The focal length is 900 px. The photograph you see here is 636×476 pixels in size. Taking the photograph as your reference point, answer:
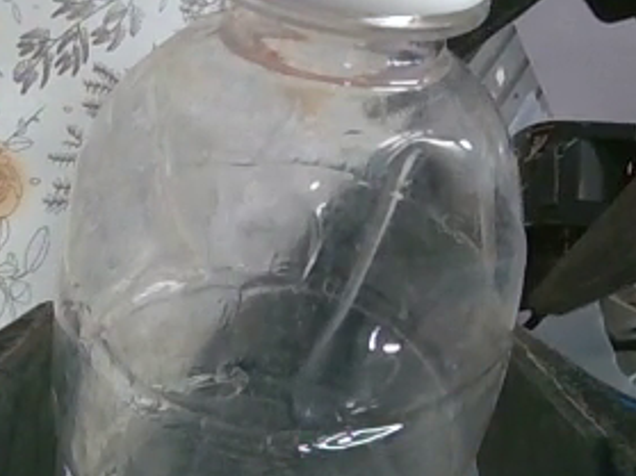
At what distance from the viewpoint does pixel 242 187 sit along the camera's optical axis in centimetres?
9.9

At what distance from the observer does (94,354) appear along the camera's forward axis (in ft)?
0.358

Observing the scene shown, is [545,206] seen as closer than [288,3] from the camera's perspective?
No

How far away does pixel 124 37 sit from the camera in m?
0.401

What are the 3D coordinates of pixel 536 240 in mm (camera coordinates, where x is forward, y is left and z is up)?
(453, -109, -1)

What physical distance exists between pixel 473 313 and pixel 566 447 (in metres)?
0.022

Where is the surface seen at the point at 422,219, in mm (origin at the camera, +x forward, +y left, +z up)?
(106, -12, 2)

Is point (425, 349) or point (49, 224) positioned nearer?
point (425, 349)

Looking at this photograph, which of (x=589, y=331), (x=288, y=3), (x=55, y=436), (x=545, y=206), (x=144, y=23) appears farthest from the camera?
(x=589, y=331)

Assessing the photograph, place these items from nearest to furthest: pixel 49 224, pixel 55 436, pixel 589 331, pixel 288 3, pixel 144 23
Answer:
pixel 288 3
pixel 55 436
pixel 49 224
pixel 144 23
pixel 589 331

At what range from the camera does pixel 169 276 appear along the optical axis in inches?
4.00

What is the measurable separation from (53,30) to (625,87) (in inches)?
20.72

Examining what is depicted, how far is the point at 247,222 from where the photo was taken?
0.327ft

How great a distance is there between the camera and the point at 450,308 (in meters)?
0.110

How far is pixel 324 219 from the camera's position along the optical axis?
10.1 cm

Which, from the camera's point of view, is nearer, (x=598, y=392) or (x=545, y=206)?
(x=598, y=392)

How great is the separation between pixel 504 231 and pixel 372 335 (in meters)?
0.024

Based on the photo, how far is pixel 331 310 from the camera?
0.104 meters

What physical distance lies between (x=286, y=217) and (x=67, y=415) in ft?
0.150

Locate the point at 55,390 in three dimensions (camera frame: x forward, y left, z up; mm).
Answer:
(127, 37, -22)

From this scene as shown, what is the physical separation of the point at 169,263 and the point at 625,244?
7.36 inches

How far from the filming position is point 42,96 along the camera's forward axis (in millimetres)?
357

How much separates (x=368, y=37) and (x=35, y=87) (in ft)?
0.935
